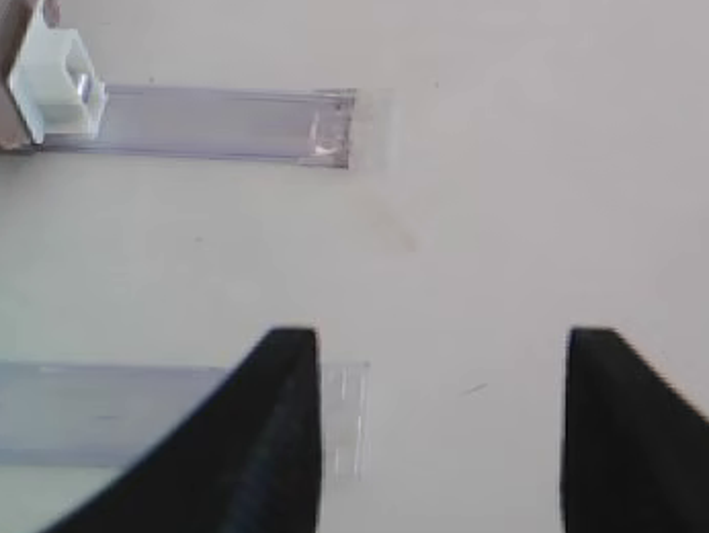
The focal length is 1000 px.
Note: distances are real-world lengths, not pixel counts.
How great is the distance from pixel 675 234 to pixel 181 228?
172 mm

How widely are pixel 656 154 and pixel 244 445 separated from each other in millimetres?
306

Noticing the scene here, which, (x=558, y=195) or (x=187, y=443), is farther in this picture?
(x=558, y=195)

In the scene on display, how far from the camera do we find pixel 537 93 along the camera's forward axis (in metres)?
0.382

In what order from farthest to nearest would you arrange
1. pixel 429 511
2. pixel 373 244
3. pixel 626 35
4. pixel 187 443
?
1. pixel 626 35
2. pixel 373 244
3. pixel 429 511
4. pixel 187 443

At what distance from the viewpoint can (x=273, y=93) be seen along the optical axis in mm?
382

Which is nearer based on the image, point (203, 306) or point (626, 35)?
point (203, 306)

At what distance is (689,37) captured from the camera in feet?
1.315

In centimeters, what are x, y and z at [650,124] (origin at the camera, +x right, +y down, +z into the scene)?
(11.4, -5.4, 37.4)

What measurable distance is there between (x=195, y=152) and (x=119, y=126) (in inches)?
1.18

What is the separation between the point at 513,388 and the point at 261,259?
0.310ft

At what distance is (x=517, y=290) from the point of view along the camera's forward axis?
1.092 feet

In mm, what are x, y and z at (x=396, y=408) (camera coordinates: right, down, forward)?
(13, 43, 310)

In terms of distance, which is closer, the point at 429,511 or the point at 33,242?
the point at 429,511

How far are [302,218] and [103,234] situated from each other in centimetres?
6.6

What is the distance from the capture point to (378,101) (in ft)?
1.246

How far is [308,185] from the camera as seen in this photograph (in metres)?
0.357

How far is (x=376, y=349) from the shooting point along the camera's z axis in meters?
0.322

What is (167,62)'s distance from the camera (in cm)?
39.2

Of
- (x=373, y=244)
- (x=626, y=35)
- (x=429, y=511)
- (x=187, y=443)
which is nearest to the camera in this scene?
(x=187, y=443)

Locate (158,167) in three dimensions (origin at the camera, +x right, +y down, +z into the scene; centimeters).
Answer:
(-6.9, -3.6, 36.2)

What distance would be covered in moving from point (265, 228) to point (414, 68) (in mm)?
95

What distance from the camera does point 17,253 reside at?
0.344 m
